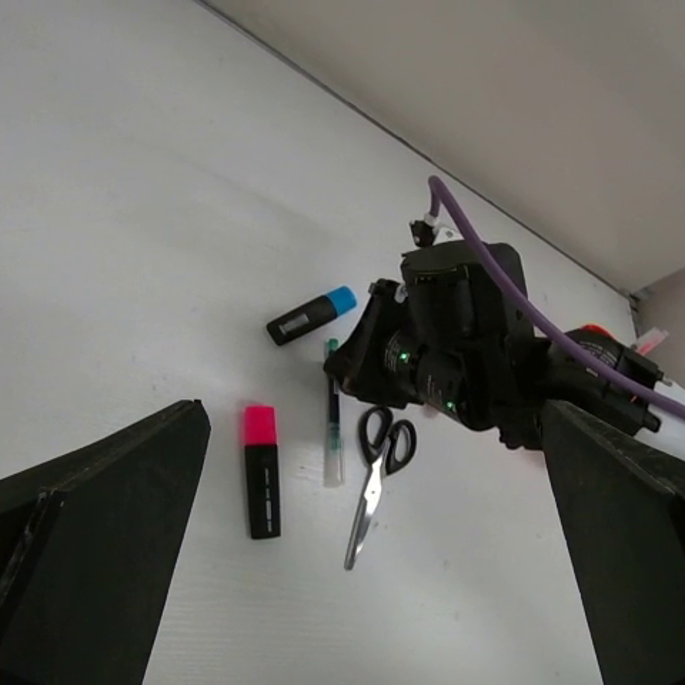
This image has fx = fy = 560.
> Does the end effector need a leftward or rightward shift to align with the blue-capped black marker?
left
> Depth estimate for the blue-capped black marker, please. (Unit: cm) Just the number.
54.6
